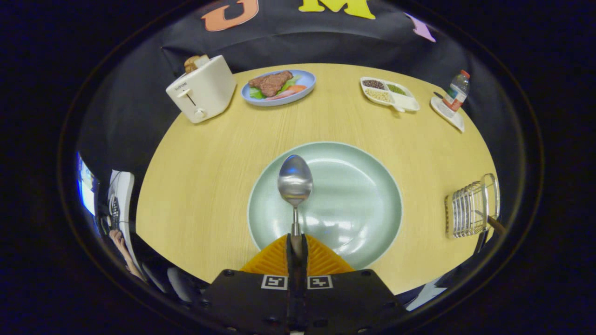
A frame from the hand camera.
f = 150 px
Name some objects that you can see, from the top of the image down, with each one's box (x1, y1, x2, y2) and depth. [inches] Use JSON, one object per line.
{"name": "white toaster", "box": [166, 55, 237, 123], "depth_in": 9.1}
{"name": "blue oval plate", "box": [241, 69, 316, 107], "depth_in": 14.0}
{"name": "brown steak", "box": [249, 70, 293, 97], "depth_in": 12.7}
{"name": "white divided tray", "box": [360, 77, 420, 112], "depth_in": 11.0}
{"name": "light green plate", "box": [247, 142, 403, 269], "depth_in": 7.6}

